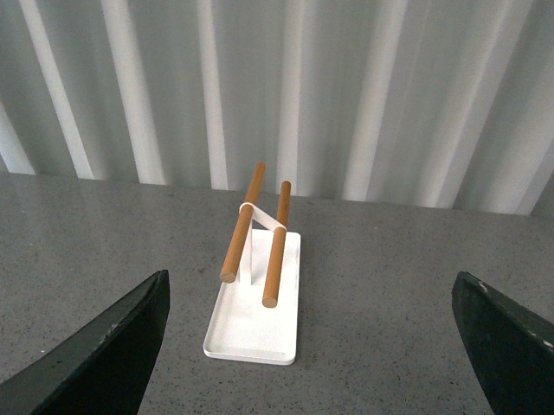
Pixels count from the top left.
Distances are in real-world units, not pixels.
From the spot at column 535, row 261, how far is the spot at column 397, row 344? around 13.4 inches
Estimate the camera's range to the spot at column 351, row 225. around 25.5 inches
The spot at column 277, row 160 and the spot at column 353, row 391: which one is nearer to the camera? the spot at column 353, row 391
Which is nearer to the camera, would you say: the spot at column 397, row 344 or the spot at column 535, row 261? the spot at column 397, row 344
